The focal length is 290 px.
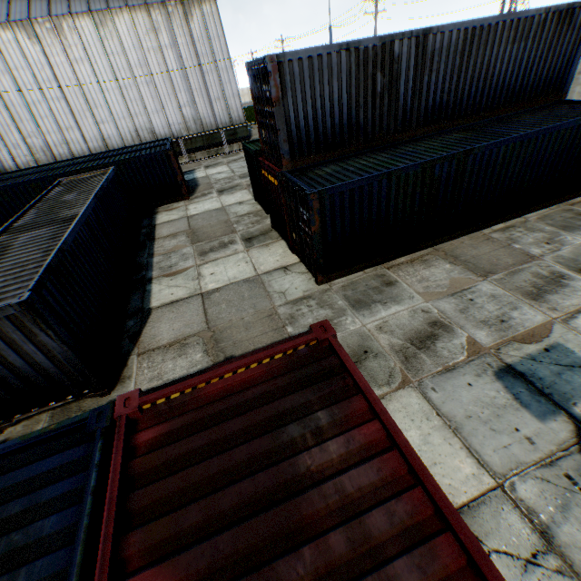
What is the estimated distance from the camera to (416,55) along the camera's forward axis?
908 centimetres

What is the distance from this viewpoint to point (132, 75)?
982 inches

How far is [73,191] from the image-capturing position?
12.3 meters

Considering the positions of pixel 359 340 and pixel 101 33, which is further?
pixel 101 33

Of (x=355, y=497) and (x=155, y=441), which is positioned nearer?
(x=355, y=497)

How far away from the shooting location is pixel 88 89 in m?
24.5

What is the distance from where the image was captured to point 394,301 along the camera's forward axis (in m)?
8.23

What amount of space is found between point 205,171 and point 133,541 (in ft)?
82.9

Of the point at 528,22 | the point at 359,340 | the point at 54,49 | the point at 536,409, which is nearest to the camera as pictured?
the point at 536,409

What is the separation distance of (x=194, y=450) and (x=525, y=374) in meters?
6.54

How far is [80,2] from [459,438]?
124 feet

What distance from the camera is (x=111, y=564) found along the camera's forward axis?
2.11 m

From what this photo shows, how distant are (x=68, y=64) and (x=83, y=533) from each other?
3373cm

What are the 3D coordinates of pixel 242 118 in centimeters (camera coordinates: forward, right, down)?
(2859, -469, -1693)

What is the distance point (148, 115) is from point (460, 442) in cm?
3224

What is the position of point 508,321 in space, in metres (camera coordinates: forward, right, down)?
(7.08, 5.32, 0.76)

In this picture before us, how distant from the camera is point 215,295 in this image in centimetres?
976

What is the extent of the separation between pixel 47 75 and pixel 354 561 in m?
35.1

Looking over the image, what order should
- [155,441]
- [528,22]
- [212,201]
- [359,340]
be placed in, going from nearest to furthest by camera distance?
[155,441] → [359,340] → [528,22] → [212,201]

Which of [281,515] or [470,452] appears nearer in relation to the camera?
[281,515]

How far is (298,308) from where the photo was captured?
862 centimetres

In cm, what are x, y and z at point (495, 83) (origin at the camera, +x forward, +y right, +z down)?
(1049, 739, -746)

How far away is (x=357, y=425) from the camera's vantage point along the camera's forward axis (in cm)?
275
